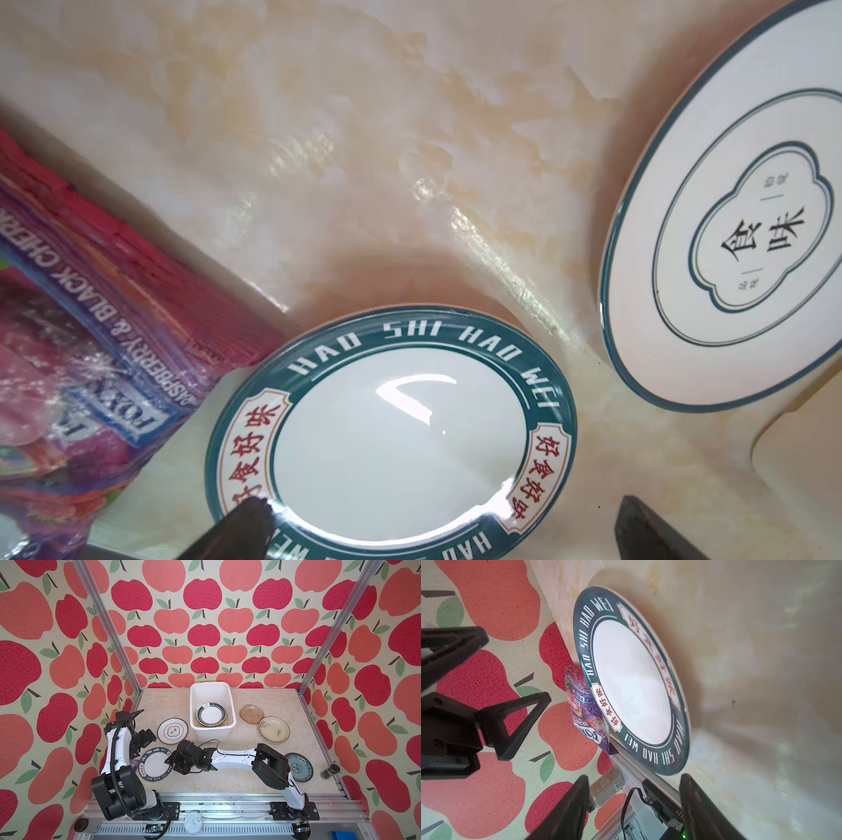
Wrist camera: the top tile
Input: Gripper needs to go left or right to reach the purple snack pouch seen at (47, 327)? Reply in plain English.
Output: The purple snack pouch seen at (47, 327) is positioned to the gripper's left.
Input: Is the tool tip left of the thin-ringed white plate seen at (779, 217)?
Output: yes
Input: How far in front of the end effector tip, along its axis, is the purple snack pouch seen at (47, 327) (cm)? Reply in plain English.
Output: The axial distance from the jaws to the purple snack pouch seen at (47, 327) is 3.0 cm.
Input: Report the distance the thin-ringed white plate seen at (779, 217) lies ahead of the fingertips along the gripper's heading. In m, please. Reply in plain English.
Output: The forward distance from the fingertips along the tool axis to the thin-ringed white plate seen at (779, 217) is 0.112 m.
